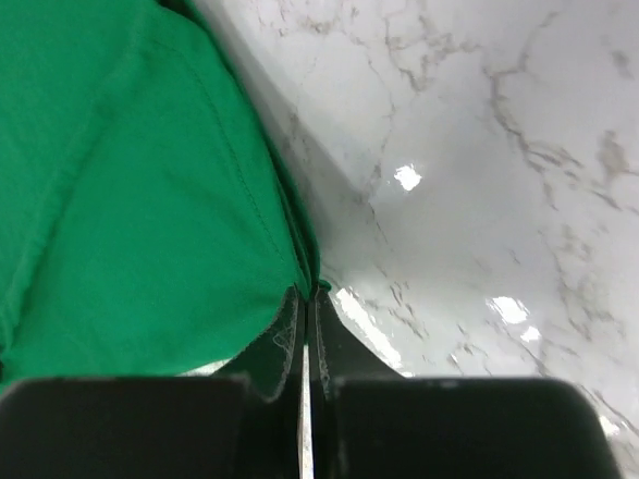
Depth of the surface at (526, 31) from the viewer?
Approximately 10.2 cm

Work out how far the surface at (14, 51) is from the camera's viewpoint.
Approximately 19.7 cm

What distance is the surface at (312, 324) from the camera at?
Approximately 10.8 cm

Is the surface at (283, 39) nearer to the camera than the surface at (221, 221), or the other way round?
The surface at (283, 39)

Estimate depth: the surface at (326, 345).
Approximately 9.3 cm

